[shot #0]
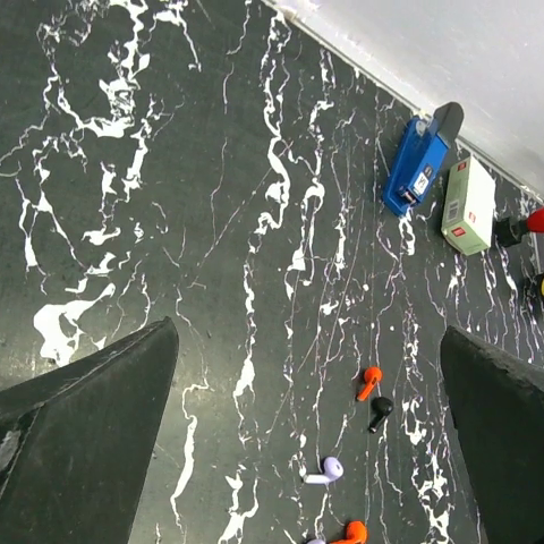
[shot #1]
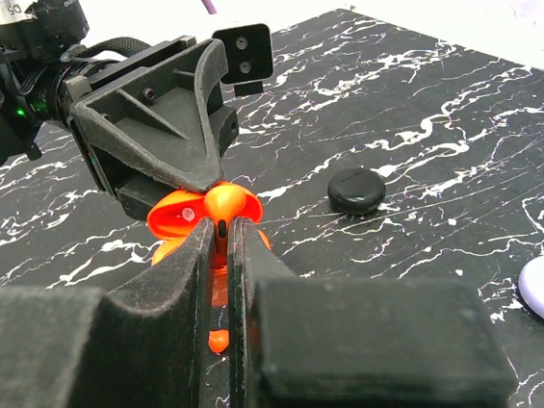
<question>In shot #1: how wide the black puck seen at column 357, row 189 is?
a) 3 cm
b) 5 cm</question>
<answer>b)</answer>
